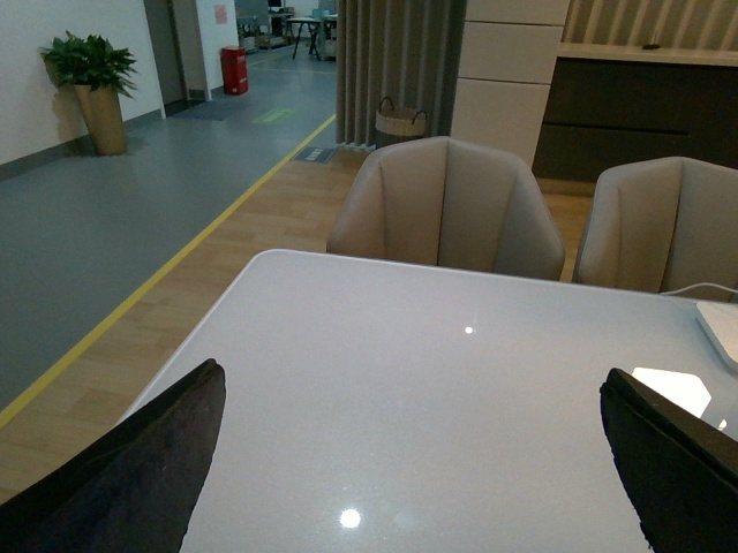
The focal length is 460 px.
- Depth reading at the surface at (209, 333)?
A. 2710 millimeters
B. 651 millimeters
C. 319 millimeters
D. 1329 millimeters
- B.
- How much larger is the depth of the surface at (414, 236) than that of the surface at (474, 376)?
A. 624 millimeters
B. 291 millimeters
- B.
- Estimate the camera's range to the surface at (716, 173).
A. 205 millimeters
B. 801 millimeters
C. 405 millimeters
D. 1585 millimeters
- B.
